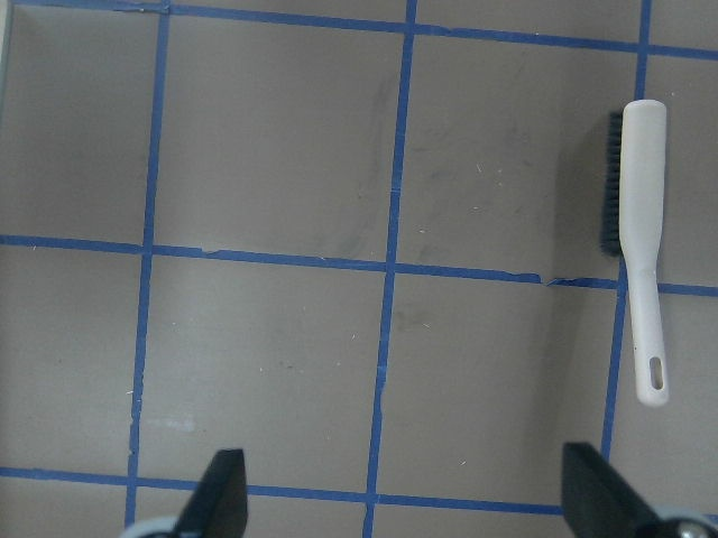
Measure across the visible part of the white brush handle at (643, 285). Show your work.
Physical size ≈ 26.9 cm
Opposite edges: (642, 100), (644, 402)
Size in the image = sqrt((644 - 642)^2 + (402 - 100)^2) = 302 px
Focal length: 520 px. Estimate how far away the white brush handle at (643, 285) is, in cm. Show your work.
Depth = focal length * physical size / size in the image = 520 * 26.9 / 302 = 46.3 cm
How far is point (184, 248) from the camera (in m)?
0.519
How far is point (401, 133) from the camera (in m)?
0.517
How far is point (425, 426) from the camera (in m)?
0.531
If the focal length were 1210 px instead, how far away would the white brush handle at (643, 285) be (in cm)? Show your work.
Depth = focal length * physical size / size in the image = 1210 * 26.9 / 302 = 107.8 cm
